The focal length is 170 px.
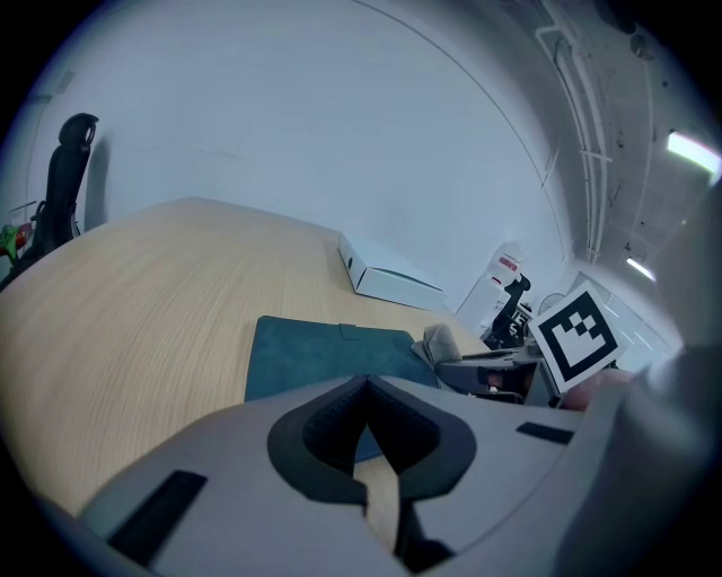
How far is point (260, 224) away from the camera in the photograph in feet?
1.651

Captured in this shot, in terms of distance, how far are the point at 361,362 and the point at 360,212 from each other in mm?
888

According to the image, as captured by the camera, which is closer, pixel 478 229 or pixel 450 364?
pixel 450 364

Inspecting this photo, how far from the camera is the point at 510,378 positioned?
122 mm

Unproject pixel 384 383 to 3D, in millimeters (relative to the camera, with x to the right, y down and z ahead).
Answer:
(12, 55, 92)

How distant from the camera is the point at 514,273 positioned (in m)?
1.335

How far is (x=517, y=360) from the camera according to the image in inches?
5.06

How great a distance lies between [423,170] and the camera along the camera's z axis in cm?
87.0

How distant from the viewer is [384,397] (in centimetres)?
8.2

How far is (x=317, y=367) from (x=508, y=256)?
6.321 feet

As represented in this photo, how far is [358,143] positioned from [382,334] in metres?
0.939

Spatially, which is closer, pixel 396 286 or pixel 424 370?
pixel 424 370

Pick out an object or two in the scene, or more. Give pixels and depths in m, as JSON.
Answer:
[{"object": "cloth", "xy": [448, 339], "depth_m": 0.204}, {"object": "notebook", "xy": [322, 355], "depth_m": 0.167}]

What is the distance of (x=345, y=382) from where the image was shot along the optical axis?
9.3cm

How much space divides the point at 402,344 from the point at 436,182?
3.635ft

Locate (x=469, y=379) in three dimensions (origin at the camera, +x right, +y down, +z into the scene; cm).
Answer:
(11.9, 10.0, 16.0)

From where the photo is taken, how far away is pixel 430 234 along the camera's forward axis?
1115 mm

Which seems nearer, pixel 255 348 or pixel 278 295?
pixel 255 348
